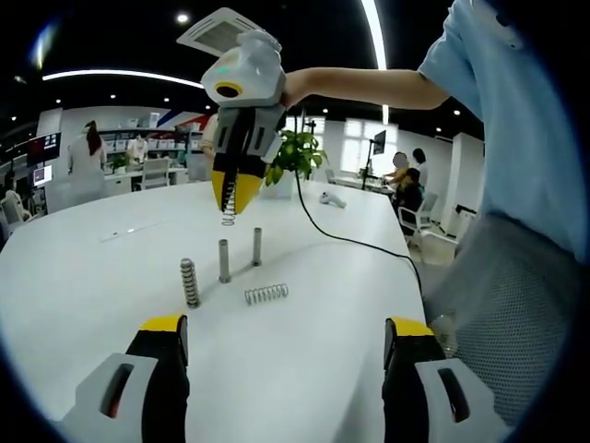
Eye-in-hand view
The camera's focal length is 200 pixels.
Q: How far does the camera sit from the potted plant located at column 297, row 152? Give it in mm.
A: Roughly 735 mm.
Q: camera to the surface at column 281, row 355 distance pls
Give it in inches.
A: Roughly 5.8 in.
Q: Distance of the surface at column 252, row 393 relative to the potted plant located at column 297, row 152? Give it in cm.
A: Roughly 76.2 cm.
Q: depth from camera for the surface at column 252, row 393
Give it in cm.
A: Roughly 10.7 cm.
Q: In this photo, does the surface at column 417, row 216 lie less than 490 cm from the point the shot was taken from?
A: Yep.
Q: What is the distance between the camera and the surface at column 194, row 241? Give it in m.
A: Roughly 0.349 m.
